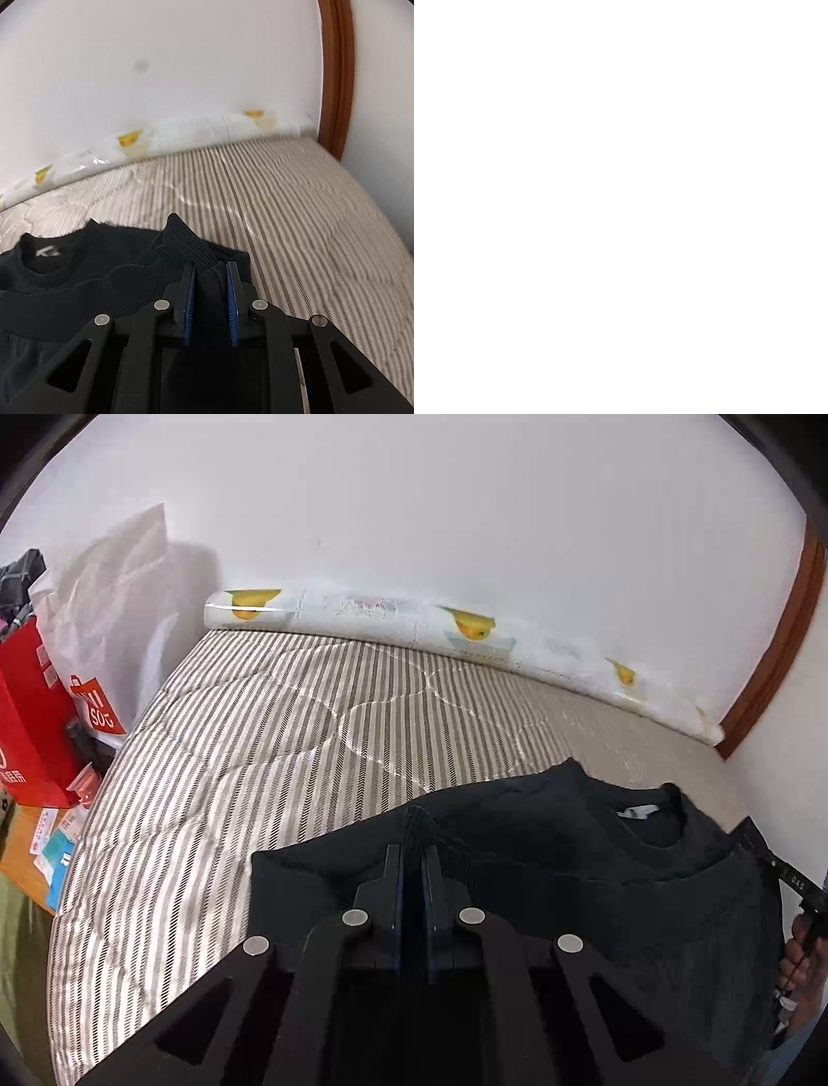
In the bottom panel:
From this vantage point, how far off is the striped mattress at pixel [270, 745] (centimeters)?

20.6

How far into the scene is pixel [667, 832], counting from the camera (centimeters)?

20.9

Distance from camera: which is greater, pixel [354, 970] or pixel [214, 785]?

pixel [214, 785]

